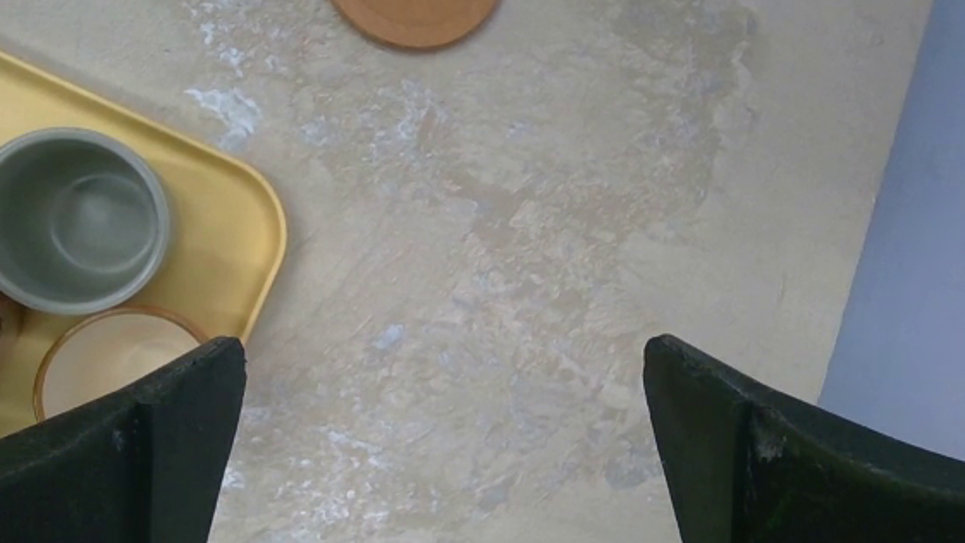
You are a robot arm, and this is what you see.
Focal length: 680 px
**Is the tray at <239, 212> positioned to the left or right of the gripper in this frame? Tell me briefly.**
Easy: left.

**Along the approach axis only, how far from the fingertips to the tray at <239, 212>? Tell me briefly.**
0.129 metres.

